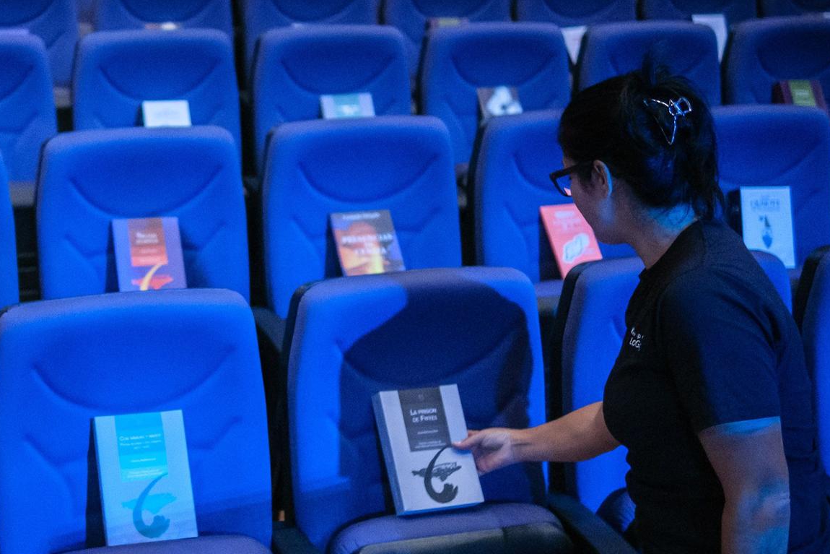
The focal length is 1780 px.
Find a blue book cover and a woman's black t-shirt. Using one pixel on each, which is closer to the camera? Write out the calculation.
Blue book cover: pixel (143, 477), depth ~ 300.5 cm
Woman's black t-shirt: pixel (695, 389), depth ~ 239.0 cm
Depths: 239.0 < 300.5
Answer: woman's black t-shirt
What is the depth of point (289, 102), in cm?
485.2
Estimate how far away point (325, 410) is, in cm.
309.4
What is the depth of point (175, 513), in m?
3.00
